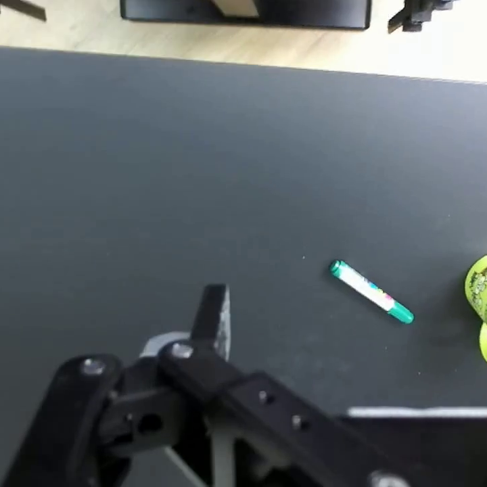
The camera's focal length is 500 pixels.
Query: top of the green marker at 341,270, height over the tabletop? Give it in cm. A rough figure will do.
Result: 2
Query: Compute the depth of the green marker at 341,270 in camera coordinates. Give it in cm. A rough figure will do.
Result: 58
